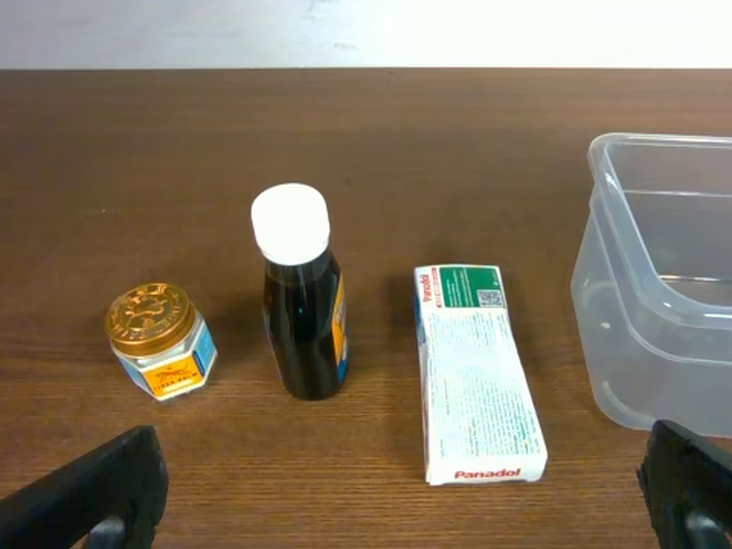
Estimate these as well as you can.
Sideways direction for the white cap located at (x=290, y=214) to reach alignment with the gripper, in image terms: right.
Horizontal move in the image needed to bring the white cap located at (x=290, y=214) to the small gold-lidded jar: left.
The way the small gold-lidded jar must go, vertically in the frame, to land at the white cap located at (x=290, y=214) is up.
